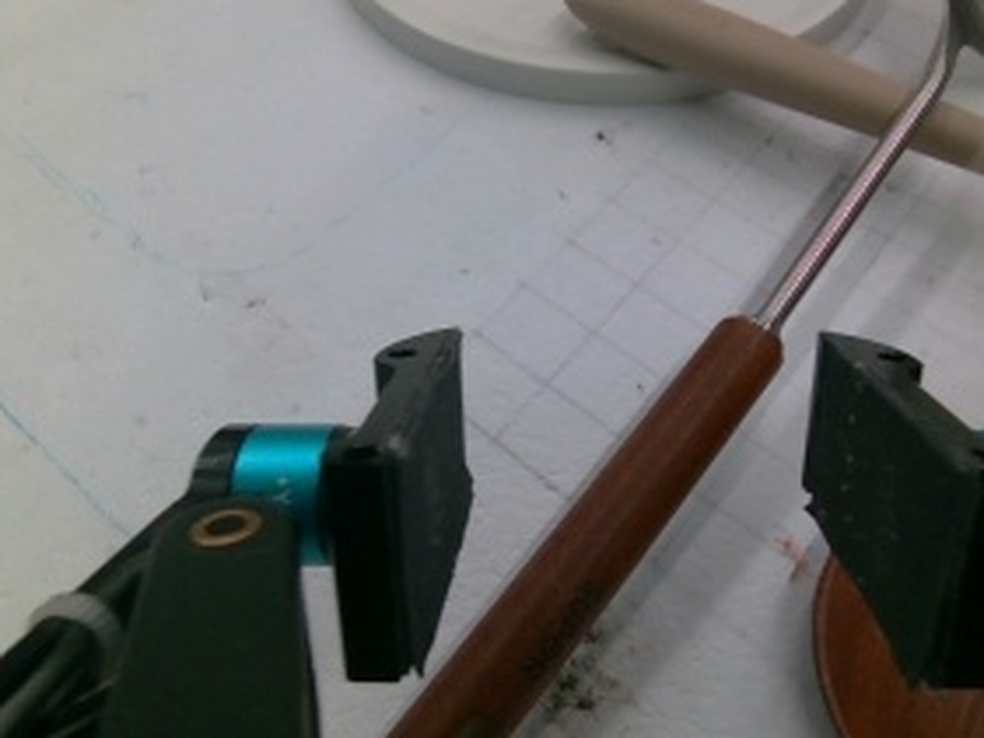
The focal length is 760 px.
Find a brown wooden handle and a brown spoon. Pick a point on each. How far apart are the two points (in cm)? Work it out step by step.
Brown wooden handle: at (446, 736), depth ≈ 13.8 cm
Brown spoon: at (912, 729), depth ≈ 14.4 cm
Gap across the image ≈ 8.8 cm
Depth gap = 14.4 - 13.8 = 0.6 cm
Total distance = √(gap across the image² + depth gap²) = √(8.8² + 0.6²) = 8.8 cm
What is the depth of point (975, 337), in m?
0.202
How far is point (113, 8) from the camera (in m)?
0.270
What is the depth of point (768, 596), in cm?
16.8
